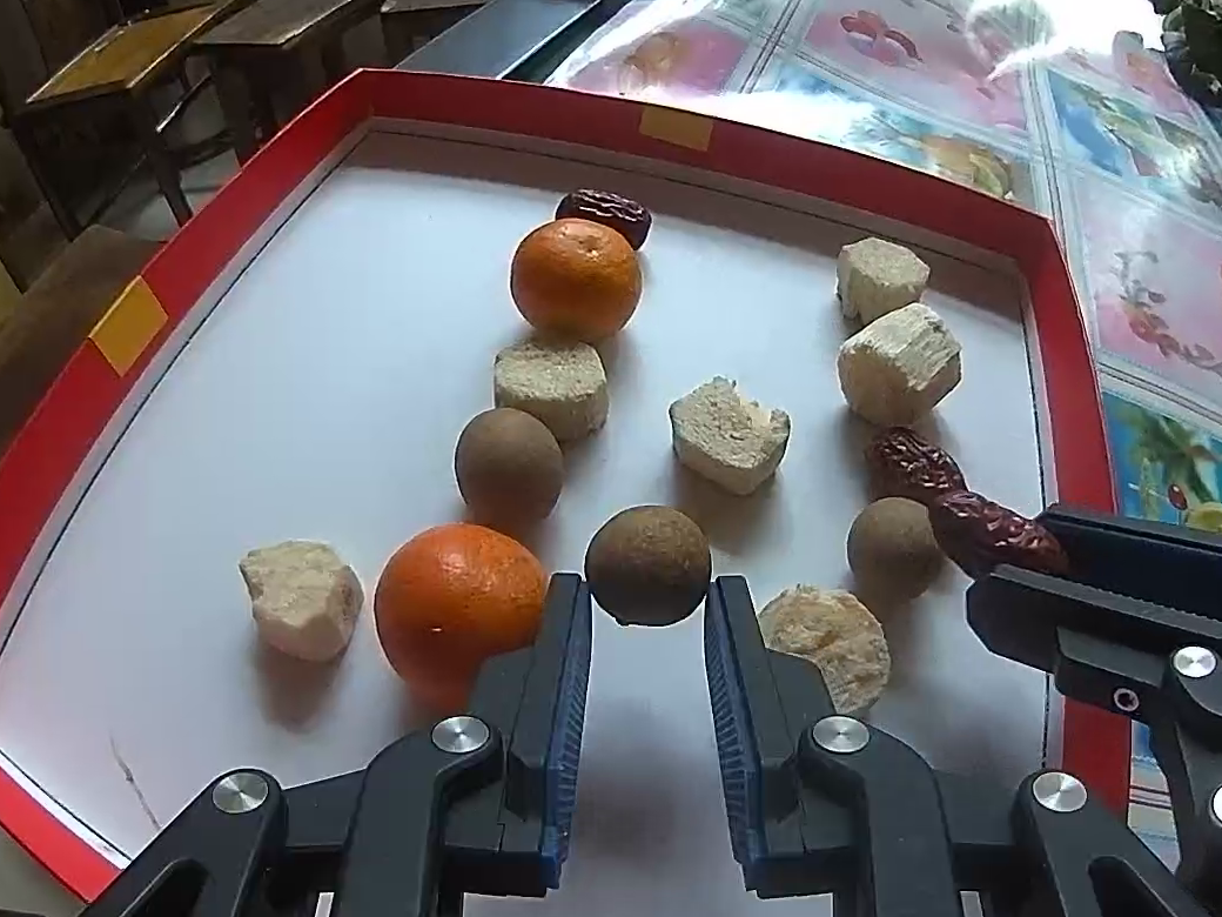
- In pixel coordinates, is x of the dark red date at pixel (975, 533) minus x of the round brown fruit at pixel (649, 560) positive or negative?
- Positive
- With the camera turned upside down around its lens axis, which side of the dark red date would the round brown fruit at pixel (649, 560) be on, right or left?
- Right
